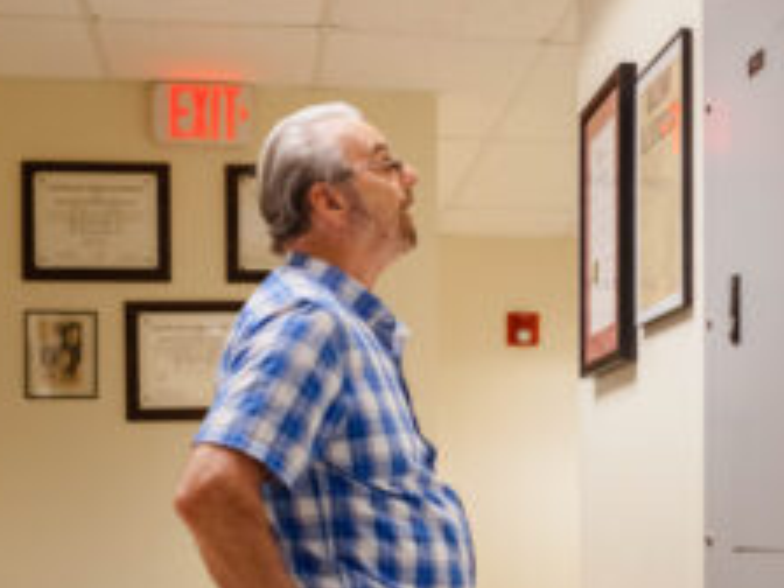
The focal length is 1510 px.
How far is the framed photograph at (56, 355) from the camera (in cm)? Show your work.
Endpoints: (60, 310), (60, 400)
True span ≈ 26.8 cm
Apparent span = 400 - 310 = 90 px
Depth = focal length × true span / apparent span = 1510 × 26.8 / 90 = 449.6 cm
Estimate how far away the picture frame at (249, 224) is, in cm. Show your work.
Endpoints: (247, 163), (250, 284)
True span ≈ 36.6 cm
Apparent span = √((250 - 247)² + (284 - 163)²) = 121 px
Depth = focal length × true span / apparent span = 1510 × 36.6 / 121 = 456.7 cm
